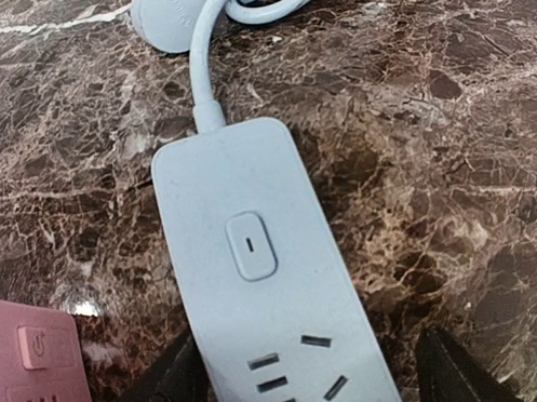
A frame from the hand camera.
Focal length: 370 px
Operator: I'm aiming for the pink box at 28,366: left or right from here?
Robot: For alignment with the pink box at 28,366, the direction of travel is left.
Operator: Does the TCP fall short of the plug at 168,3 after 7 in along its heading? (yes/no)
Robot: no
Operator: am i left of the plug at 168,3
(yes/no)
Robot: no
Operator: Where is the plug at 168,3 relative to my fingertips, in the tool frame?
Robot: The fingertips will meet the plug at 168,3 after a gripper-frame move of 2.4 in to the left, 3.4 in up and 3.4 in forward.
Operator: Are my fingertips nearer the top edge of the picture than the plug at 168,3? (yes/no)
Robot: No.
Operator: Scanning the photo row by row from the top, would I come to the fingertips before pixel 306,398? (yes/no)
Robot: Yes.
